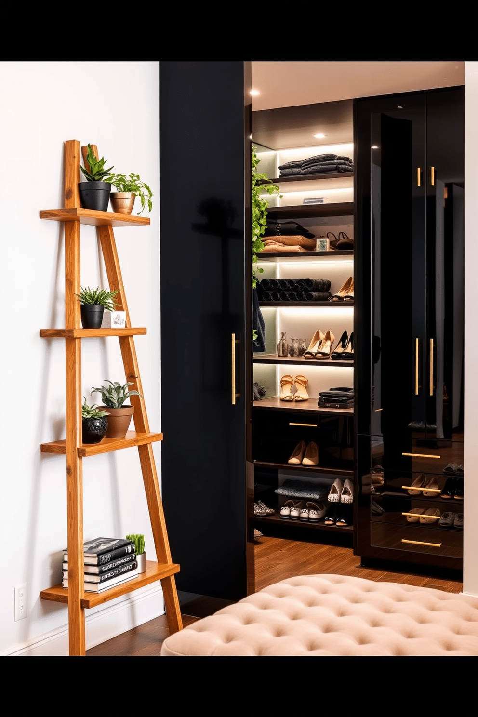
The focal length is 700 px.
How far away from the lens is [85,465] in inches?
113

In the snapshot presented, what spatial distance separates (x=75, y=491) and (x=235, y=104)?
1802 mm

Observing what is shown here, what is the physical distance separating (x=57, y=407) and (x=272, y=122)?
2.52 metres

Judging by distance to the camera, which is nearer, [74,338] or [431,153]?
[74,338]

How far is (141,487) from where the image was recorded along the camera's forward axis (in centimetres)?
319

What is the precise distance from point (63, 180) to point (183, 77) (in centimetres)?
89

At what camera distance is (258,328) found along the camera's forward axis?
174 inches

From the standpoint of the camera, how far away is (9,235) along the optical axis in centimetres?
246

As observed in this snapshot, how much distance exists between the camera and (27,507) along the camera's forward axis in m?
2.54

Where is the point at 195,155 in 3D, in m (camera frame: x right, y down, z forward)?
(-0.20, -0.93, 3.20)

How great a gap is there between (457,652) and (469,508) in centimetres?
170

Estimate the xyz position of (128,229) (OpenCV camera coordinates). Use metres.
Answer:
(-0.49, -0.57, 3.10)

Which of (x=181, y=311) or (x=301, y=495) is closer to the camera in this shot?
(x=181, y=311)

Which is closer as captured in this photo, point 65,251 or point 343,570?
point 65,251

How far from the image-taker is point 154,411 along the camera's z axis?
3.29 meters

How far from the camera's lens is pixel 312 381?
16.1 ft

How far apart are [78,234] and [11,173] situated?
1.01 ft

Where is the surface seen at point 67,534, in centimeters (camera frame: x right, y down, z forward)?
(-62, 64, 253)

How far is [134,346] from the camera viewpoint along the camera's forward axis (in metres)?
2.94

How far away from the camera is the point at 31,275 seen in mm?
2557

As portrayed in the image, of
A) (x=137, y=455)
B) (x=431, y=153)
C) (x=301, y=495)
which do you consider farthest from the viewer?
(x=301, y=495)

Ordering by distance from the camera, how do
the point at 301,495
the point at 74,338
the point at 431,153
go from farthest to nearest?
the point at 301,495, the point at 431,153, the point at 74,338

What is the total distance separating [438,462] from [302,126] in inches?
88.9
